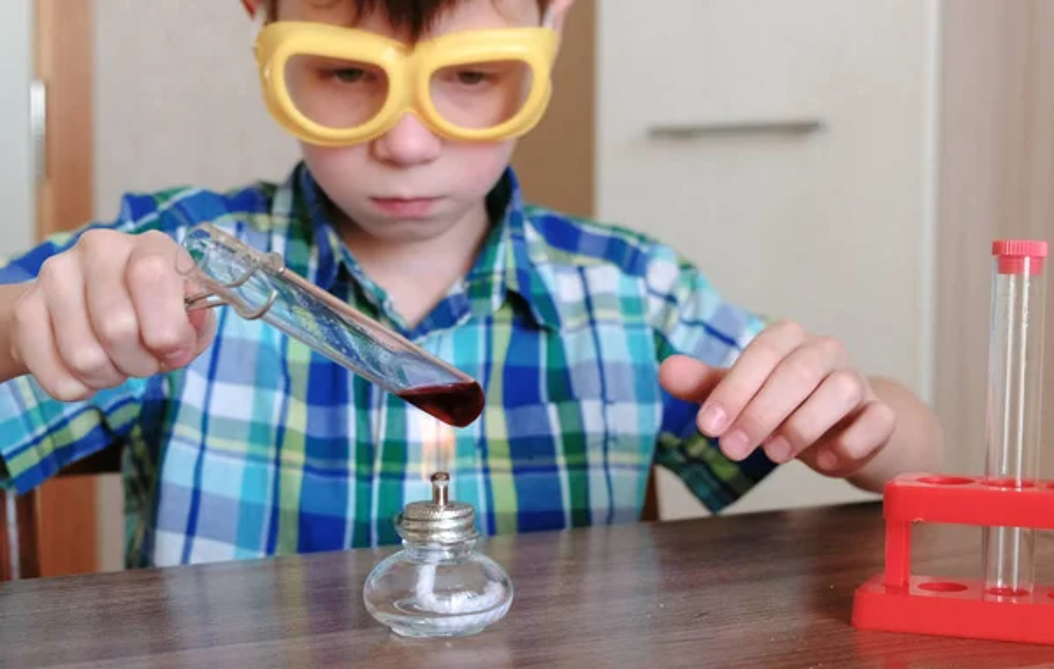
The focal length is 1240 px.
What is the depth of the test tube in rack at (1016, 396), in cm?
63.3
